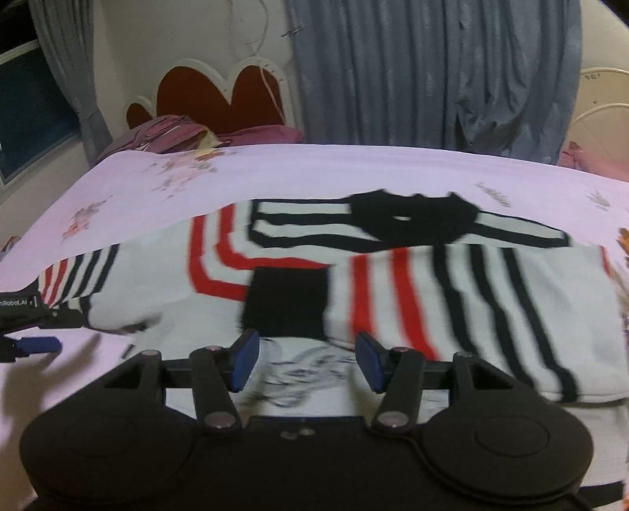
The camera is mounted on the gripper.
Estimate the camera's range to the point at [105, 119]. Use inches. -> Around 64.4 inches.
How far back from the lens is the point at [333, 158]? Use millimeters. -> Somewhere near 455 millimeters.
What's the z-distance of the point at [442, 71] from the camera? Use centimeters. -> That's 103.6 centimeters.
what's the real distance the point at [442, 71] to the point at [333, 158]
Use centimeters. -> Close to 110.1 centimeters.
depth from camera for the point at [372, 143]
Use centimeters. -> It's 141.0 centimeters away.
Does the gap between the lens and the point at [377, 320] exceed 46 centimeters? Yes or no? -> no
